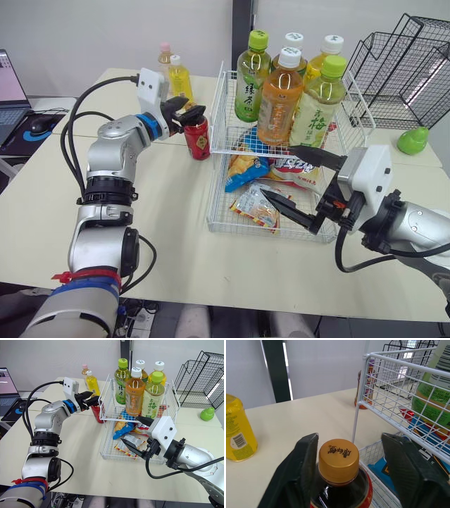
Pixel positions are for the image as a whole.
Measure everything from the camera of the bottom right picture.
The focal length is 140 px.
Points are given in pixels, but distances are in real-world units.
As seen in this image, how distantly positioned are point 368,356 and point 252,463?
0.29 m

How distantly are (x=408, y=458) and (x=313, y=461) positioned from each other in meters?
0.06

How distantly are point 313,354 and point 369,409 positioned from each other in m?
0.67

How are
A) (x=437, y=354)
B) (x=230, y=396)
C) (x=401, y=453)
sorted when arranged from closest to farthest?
1. (x=401, y=453)
2. (x=437, y=354)
3. (x=230, y=396)

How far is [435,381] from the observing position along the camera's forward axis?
130 millimetres

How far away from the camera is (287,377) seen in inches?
24.63

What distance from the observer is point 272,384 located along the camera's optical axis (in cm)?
60.5

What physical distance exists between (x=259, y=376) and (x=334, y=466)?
28.34 inches

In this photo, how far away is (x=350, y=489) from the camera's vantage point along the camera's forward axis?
0.10 m

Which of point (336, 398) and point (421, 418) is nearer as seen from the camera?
point (421, 418)

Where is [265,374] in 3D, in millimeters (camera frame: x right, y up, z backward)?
(-357, 238, -657)

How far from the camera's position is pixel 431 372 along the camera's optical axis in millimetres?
104

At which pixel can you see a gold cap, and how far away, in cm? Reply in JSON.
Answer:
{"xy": [338, 457], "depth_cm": 9.1}

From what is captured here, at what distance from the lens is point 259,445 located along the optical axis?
318mm

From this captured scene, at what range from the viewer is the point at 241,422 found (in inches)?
9.76

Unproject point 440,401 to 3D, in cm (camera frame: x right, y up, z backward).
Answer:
(9.8, 2.2, -13.5)

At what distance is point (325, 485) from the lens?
0.327ft

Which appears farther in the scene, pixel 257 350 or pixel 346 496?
pixel 257 350
